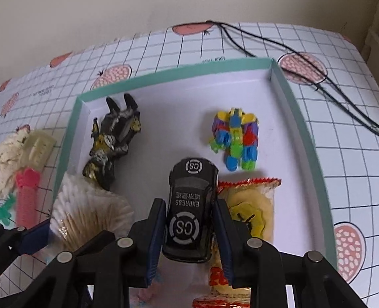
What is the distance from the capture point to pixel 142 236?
0.282 ft

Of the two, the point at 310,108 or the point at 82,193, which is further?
the point at 310,108

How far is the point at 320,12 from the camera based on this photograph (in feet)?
0.81

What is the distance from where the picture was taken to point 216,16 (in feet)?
0.99

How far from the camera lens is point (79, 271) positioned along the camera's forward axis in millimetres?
63

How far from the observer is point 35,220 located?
185 mm

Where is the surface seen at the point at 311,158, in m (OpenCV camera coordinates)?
(0.096, 0.004, 0.140)

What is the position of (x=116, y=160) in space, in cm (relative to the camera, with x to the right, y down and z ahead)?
(-7.4, 0.7, 19.7)

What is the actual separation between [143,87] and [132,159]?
8.2 centimetres

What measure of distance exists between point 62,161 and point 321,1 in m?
0.46

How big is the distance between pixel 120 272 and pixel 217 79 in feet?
0.66

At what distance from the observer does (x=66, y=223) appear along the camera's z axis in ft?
0.41

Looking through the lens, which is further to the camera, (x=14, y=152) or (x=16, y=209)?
(x=14, y=152)

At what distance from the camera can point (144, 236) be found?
86 millimetres

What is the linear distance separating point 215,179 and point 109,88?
0.16 m

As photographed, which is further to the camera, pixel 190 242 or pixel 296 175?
pixel 296 175

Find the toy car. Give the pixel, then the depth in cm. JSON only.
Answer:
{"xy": [191, 212], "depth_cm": 11.7}

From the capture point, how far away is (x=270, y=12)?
10.96 inches
